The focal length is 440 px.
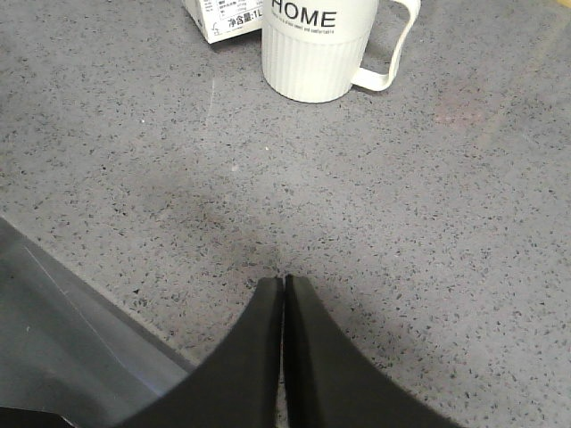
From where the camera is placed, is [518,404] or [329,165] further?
[329,165]

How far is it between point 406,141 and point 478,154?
0.052m

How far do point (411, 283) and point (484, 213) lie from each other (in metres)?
0.077

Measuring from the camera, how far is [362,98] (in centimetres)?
34.4

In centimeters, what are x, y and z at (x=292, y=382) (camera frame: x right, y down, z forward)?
(0.2, 3.7, 9.1)

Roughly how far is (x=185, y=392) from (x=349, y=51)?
10.97 inches

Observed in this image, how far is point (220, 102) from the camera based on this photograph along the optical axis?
331 millimetres

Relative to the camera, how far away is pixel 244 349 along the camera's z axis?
7.8cm

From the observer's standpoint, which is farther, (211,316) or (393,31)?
(393,31)

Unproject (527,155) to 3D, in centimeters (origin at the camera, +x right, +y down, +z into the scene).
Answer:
(17.9, -3.5, 32.3)

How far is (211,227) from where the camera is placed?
0.867 ft

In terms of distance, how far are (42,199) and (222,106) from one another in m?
0.137

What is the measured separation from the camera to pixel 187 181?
0.932 feet

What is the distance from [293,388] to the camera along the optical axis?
0.086 m

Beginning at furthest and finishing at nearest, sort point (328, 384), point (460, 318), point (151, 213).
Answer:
point (151, 213) > point (460, 318) > point (328, 384)

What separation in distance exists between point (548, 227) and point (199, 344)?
22.9 centimetres

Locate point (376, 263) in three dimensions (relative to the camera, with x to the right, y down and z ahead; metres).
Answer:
(0.056, 0.035, 0.260)

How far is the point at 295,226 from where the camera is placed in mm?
270

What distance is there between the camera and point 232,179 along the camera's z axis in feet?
0.944

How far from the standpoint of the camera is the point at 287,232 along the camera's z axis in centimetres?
26.7

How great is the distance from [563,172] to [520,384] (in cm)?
16.6

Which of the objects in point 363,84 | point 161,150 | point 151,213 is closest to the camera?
point 151,213

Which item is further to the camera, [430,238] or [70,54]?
[70,54]
